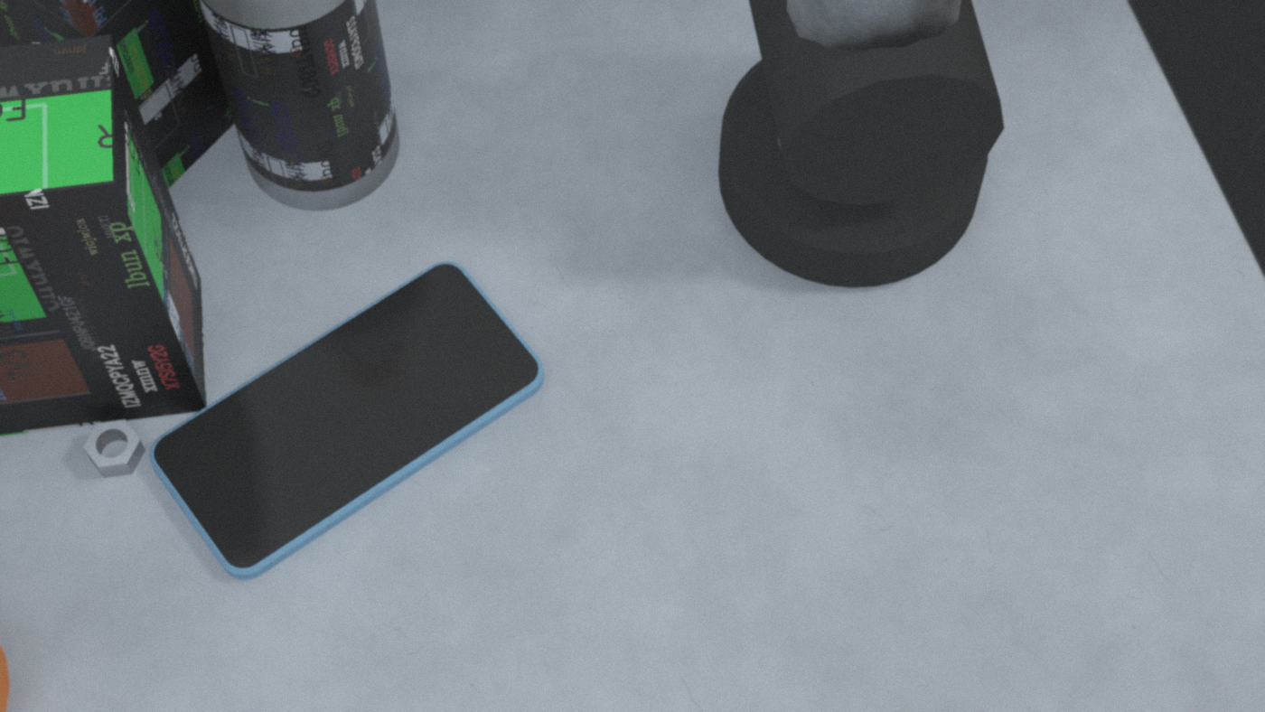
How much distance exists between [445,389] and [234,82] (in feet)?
0.478

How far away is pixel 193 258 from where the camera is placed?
2.818 feet

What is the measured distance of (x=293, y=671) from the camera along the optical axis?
30.43 inches

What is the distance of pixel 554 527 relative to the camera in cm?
80.1

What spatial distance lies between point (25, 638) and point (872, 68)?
38.1cm

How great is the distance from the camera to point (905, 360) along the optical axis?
0.836 meters

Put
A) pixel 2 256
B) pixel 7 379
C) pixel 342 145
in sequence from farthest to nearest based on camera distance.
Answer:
pixel 342 145 > pixel 7 379 > pixel 2 256

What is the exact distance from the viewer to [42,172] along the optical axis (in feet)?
2.233

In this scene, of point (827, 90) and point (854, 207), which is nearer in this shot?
point (827, 90)

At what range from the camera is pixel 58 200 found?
683 mm

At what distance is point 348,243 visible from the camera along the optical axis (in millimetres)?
863

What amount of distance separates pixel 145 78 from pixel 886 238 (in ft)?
0.987

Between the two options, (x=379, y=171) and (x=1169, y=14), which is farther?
(x=1169, y=14)

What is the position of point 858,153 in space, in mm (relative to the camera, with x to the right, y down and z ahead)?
(85, -76, 776)

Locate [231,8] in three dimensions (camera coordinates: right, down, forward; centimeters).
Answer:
(-14.7, -12.7, 75.5)

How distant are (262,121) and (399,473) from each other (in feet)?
0.492

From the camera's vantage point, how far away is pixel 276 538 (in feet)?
2.591

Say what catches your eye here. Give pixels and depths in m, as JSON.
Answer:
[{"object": "phone", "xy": [345, 419], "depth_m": 0.814}]
